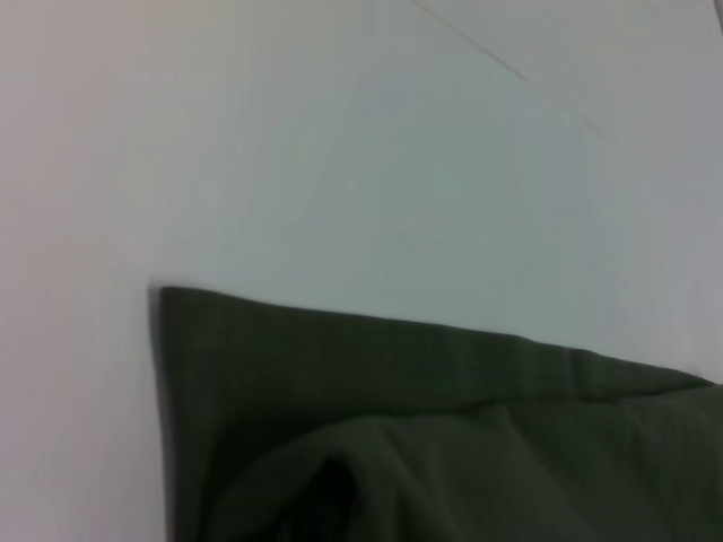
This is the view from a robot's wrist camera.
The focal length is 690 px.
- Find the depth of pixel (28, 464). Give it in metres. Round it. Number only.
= 0.18
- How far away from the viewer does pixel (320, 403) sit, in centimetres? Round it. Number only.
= 24
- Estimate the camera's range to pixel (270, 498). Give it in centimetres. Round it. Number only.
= 21
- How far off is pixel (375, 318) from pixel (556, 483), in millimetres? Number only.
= 128
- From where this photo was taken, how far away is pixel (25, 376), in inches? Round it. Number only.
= 7
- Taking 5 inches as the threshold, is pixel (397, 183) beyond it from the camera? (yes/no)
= yes
